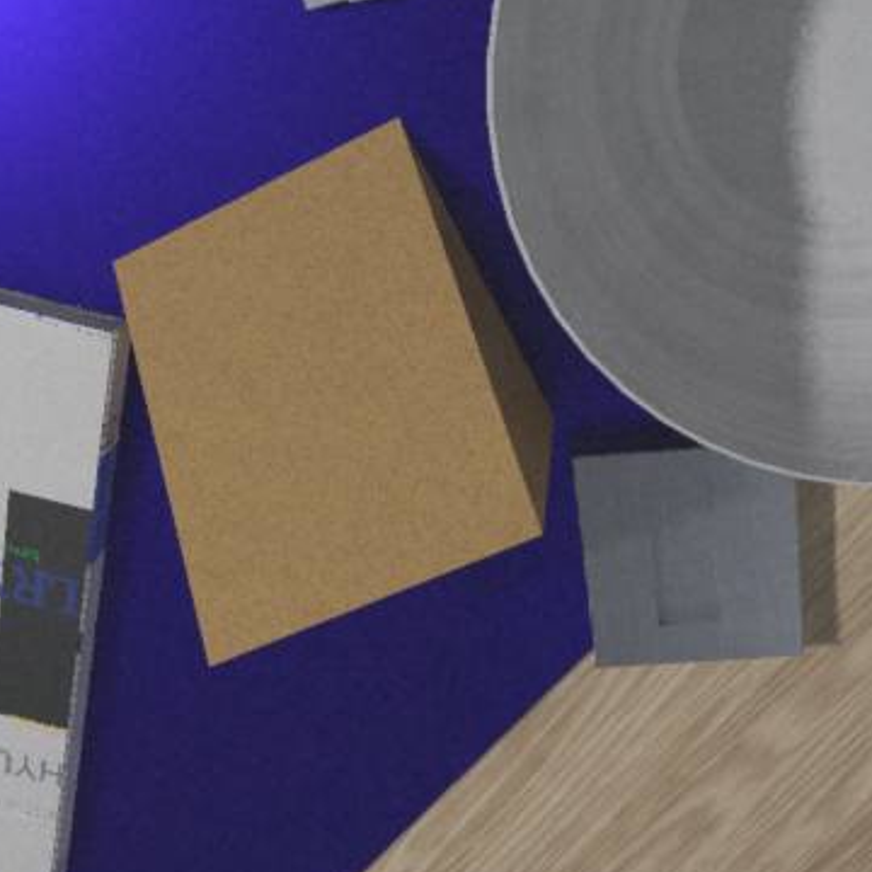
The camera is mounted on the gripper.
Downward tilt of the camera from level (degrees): 64
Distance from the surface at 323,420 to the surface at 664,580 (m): 0.121
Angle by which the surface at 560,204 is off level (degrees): 65
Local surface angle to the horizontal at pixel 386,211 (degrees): 35
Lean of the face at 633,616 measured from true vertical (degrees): 90
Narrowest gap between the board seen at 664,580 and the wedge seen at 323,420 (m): 0.009
